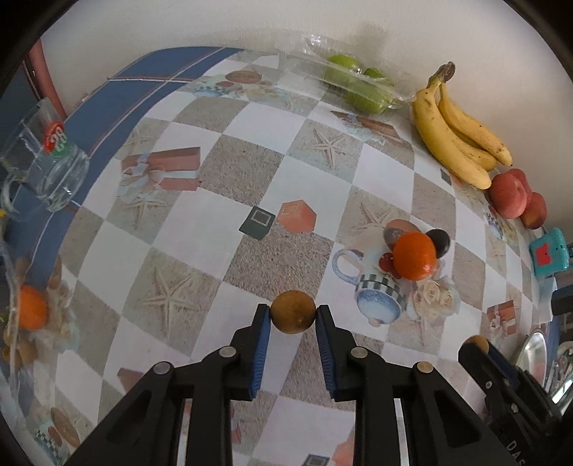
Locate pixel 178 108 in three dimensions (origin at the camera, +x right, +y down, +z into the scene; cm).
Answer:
(-13.0, -16.7, 19.1)

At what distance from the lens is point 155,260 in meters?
0.147

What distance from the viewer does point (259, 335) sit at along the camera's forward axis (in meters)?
0.092

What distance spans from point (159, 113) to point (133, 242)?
6.28 inches

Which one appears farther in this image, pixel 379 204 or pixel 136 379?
pixel 379 204

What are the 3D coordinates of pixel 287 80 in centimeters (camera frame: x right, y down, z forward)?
(-0.4, -24.3, 24.2)

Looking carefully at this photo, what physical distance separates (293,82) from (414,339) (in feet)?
1.116

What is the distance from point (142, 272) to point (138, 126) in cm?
17.6

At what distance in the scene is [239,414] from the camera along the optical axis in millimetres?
123

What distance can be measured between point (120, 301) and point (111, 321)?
2.0 cm

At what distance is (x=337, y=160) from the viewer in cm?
19.8

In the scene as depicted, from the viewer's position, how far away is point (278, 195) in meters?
0.177

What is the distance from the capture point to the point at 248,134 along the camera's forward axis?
191 millimetres

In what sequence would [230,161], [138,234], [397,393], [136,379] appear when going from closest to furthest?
[397,393], [136,379], [138,234], [230,161]

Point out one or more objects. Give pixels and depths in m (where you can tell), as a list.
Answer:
- small round brown fruit [293,312]: 0.114 m
- glass mug [46,161]

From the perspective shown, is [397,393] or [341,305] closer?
[397,393]

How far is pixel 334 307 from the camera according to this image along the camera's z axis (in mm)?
158

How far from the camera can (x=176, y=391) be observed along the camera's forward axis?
6.0 centimetres
